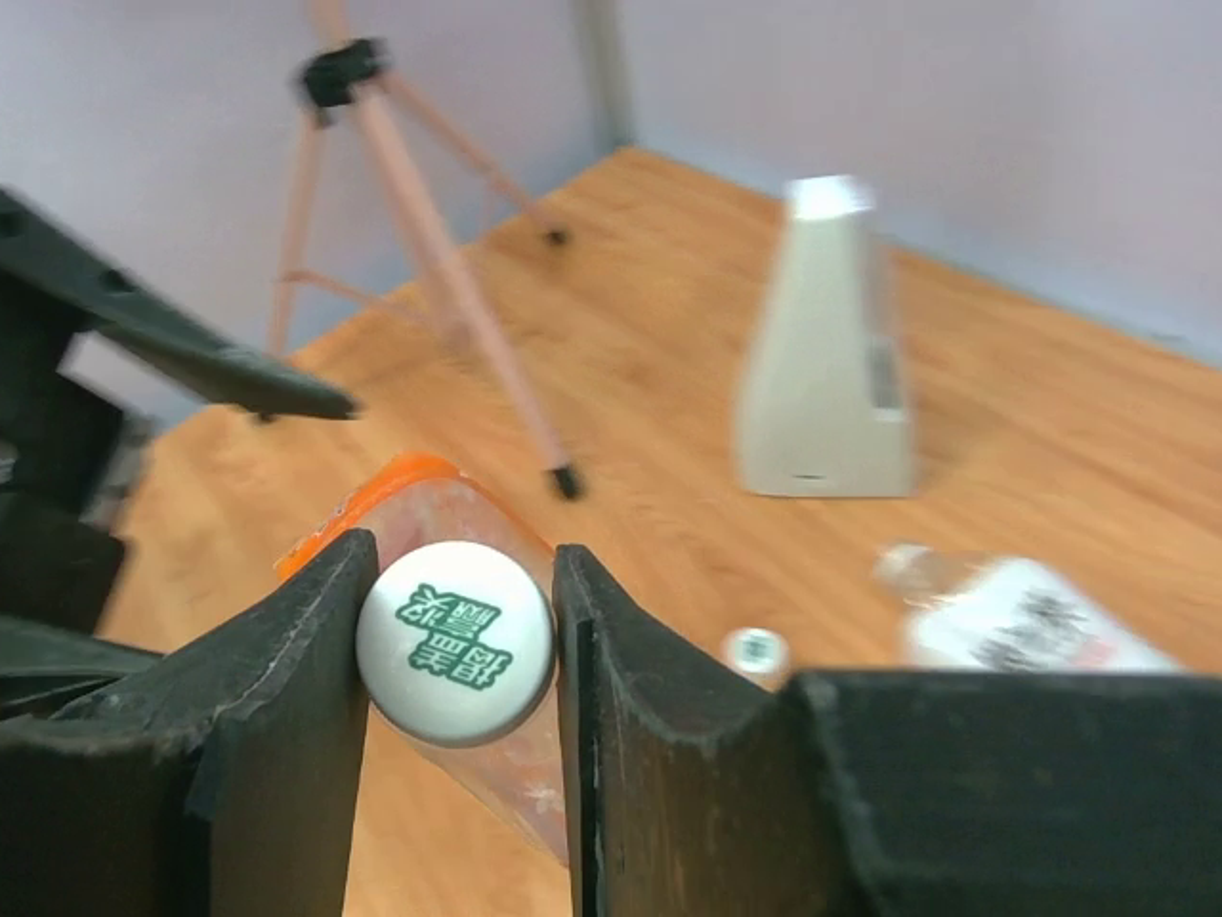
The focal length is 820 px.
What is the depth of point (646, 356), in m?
0.672
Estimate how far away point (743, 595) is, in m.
0.503
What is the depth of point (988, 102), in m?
0.571
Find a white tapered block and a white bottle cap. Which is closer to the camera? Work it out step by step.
White tapered block: pixel (823, 405), depth: about 48.3 cm
White bottle cap: pixel (453, 639), depth: about 11.8 cm
Depths: 11.8 < 48.3
Closer to the camera: white bottle cap
